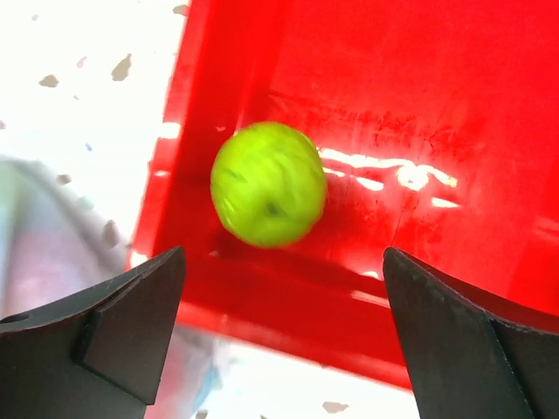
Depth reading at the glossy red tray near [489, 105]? Roughly 22.4 centimetres.
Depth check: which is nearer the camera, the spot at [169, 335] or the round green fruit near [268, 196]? The spot at [169, 335] is closest.
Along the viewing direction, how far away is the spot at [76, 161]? Roughly 25.8 centimetres.
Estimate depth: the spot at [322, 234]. Estimated at 24.2 centimetres.
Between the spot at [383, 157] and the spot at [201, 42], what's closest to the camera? The spot at [201, 42] sits closer.
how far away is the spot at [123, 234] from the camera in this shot The depth is 25.9 centimetres.
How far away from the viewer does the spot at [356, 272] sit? 24.2 centimetres or so.
